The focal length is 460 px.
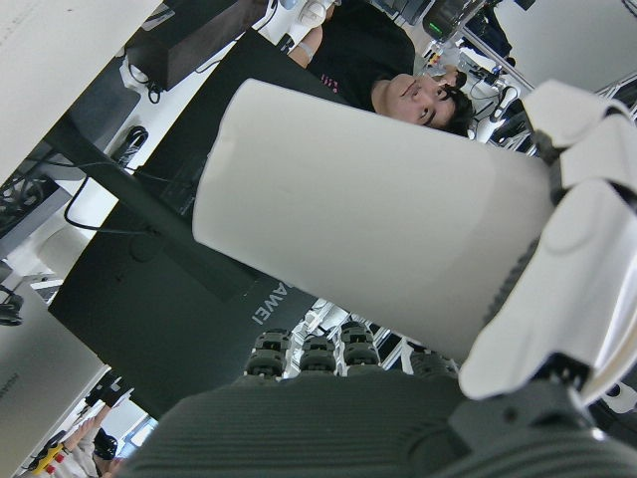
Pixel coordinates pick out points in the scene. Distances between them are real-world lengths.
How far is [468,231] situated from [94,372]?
80.1cm

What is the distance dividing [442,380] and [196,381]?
0.634 m

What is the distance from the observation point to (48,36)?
1.262 ft

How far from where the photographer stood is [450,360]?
141mm

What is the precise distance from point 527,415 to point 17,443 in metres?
0.936

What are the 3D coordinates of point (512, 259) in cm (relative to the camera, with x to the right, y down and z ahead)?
(4.7, 0.4, 11.4)

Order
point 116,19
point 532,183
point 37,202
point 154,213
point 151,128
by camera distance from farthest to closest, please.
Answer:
point 151,128 > point 37,202 > point 154,213 > point 116,19 > point 532,183

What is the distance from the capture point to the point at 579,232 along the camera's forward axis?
0.083m

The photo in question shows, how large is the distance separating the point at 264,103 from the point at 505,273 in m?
0.082

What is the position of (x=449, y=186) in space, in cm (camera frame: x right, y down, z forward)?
(3.3, -1.4, 11.8)

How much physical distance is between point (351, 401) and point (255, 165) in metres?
0.070

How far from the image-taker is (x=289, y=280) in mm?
157

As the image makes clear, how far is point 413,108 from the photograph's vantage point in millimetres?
1205

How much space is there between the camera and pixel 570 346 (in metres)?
0.080

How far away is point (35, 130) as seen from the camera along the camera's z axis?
0.454 m

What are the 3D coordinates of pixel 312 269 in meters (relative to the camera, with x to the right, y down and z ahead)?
(-0.002, 0.008, 0.137)

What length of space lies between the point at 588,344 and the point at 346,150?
0.074m

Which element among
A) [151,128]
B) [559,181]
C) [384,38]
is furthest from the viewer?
[384,38]

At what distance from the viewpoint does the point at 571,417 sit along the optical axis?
74 mm

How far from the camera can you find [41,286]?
2.890 ft

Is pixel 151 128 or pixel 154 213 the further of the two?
pixel 151 128

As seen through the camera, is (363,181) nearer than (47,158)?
Yes

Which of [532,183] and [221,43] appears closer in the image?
[532,183]
